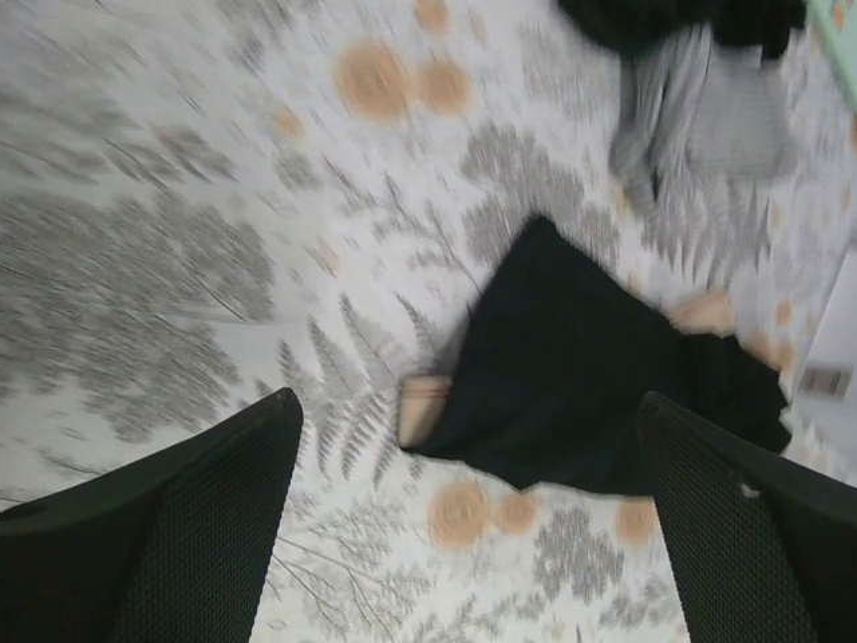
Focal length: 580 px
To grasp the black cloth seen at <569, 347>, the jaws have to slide right.
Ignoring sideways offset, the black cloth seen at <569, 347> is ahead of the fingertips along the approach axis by 13.6 cm.
